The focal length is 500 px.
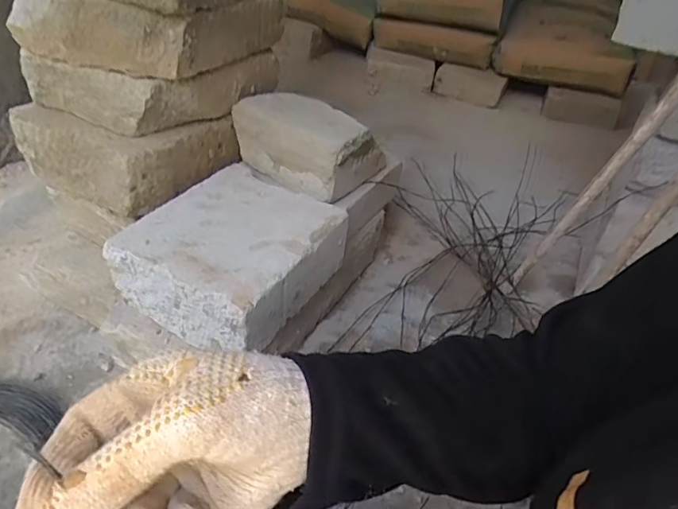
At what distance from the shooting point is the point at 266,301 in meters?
0.566

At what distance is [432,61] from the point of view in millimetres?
1389

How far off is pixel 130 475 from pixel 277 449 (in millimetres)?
59

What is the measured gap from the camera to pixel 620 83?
1.216 m

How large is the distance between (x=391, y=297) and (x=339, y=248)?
17.4 centimetres

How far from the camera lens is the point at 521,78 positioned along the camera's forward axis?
1.324m

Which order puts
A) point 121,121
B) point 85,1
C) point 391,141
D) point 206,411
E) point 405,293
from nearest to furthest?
point 206,411 < point 85,1 < point 121,121 < point 405,293 < point 391,141

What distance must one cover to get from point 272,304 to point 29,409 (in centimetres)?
32.7

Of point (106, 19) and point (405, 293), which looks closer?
point (106, 19)

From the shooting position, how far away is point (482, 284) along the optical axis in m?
0.855

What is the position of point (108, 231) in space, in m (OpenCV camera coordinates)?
(-0.331, -0.034, 0.727)

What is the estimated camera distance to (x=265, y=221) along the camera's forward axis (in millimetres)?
641

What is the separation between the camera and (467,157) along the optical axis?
52.64 inches

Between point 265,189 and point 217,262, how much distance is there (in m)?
0.157

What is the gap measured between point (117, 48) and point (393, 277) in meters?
0.525

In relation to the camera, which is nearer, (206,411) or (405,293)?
(206,411)

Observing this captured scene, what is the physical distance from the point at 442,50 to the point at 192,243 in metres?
1.014

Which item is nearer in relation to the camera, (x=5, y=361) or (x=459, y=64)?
(x=5, y=361)

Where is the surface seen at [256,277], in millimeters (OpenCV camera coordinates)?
(-92, 26, 563)

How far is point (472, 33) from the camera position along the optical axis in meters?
1.279

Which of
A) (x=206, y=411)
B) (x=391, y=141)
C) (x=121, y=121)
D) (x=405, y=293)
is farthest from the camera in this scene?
(x=391, y=141)

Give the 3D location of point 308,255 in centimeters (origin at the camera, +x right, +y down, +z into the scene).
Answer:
(-3.7, 0.1, 61.2)

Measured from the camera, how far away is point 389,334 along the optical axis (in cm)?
77.6
